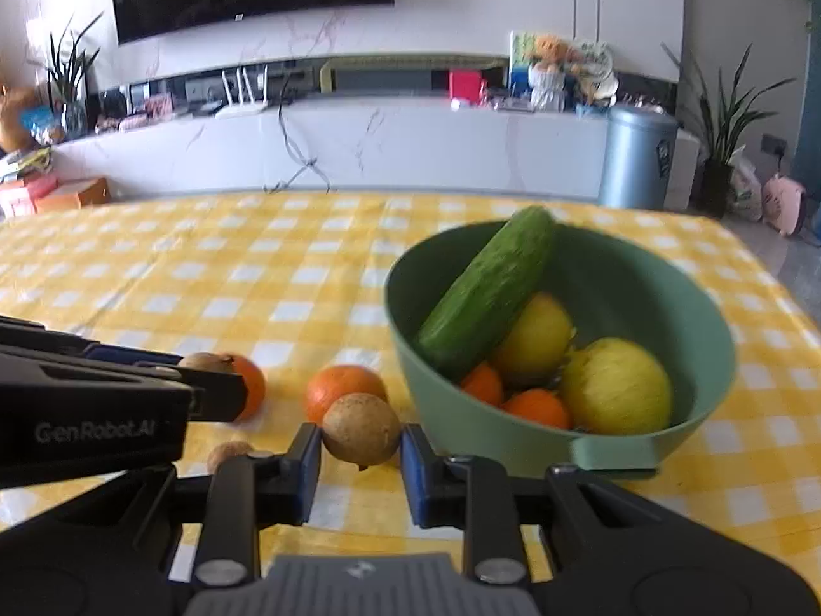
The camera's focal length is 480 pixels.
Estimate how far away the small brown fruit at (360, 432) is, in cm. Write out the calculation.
Physical size ≈ 2.2 cm
Edge pixels: (355, 464), (367, 393)
Size in pixels = √((367 − 355)² + (464 − 393)²) = 72 px
Depth = focal length × physical size ÷ size in pixels = 480 × 2.2 ÷ 72 = 14.7 cm
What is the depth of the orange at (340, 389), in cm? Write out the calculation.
Physical size ≈ 4.3 cm
Edge pixels: (305, 402), (378, 376)
Size in pixels = √((378 − 305)² + (402 − 376)²) = 77 px
Depth = focal length × physical size ÷ size in pixels = 480 × 4.3 ÷ 77 = 26.8 cm
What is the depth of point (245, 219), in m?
0.544
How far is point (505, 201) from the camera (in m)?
0.551
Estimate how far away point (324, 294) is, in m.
0.400
